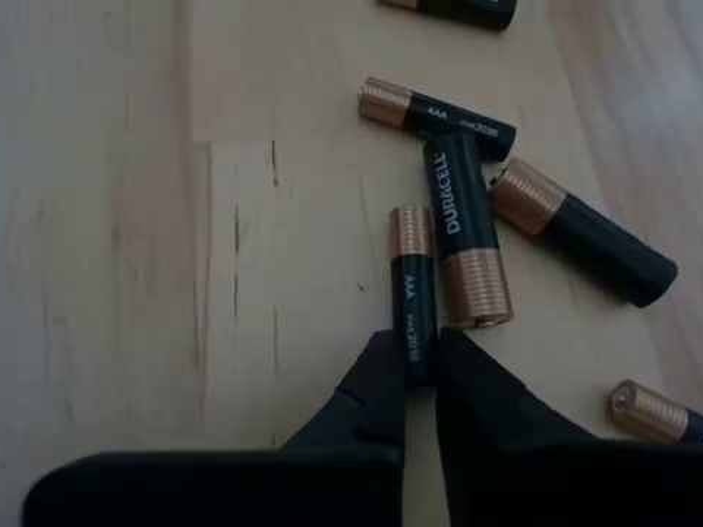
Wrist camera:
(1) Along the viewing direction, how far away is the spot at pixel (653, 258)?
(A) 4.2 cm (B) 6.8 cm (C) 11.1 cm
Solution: (C)
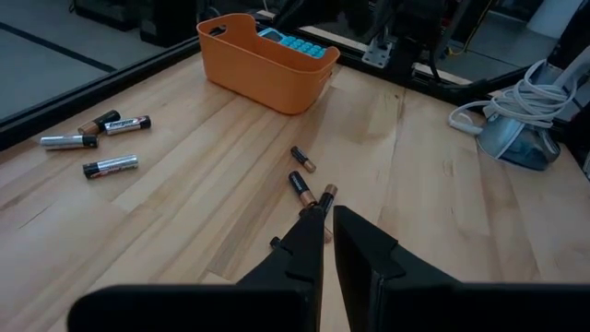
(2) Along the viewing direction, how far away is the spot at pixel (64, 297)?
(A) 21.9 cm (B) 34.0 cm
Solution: (A)
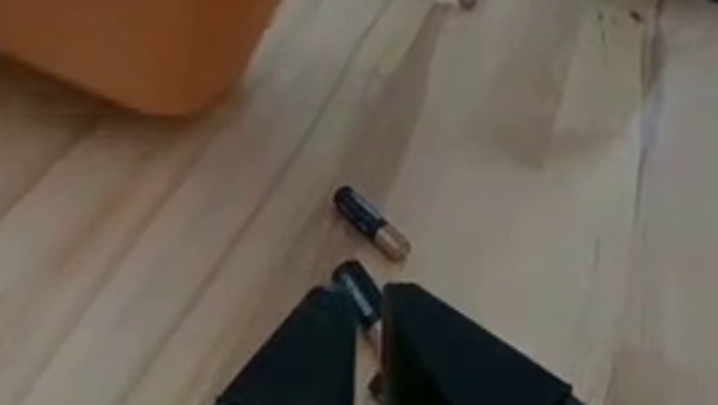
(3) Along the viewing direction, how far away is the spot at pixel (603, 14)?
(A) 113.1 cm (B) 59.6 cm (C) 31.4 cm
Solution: (B)
